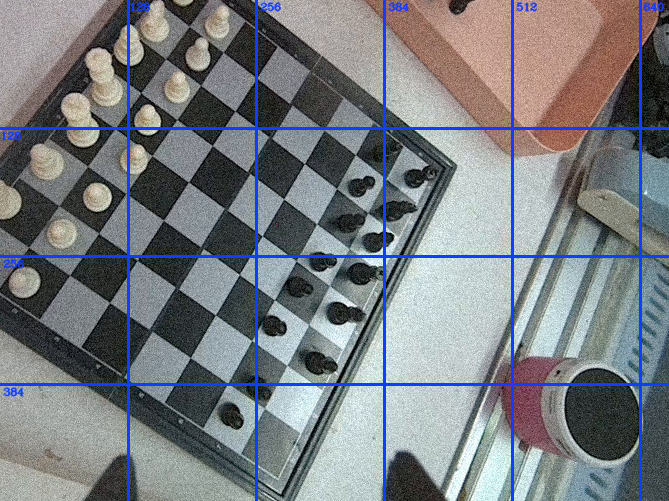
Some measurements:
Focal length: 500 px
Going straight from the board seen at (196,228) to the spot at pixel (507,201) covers 25.3 cm.
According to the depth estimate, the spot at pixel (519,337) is 41.6 cm from the camera.
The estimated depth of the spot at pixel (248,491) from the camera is 30.3 cm.
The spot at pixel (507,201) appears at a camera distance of 42.4 cm.
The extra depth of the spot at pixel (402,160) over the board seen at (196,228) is 6.3 cm.
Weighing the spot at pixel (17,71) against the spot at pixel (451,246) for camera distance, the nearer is the spot at pixel (17,71).
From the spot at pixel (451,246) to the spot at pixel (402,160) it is 7.6 cm.
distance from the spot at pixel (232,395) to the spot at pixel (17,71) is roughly 23.4 cm
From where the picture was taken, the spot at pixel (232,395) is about 30.5 cm away.
